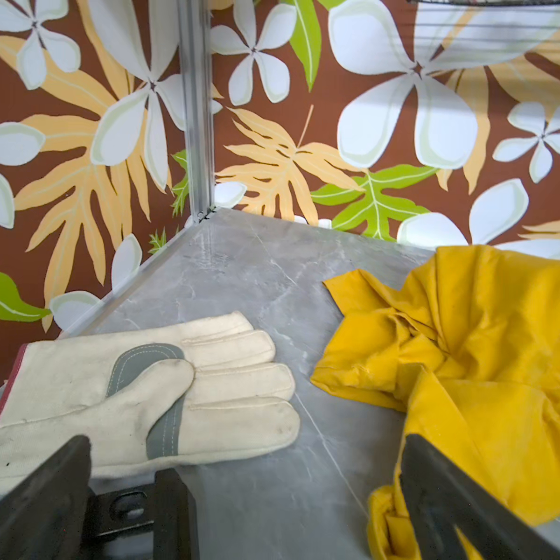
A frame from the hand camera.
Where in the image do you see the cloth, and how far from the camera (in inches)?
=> 479,362, 9 inches
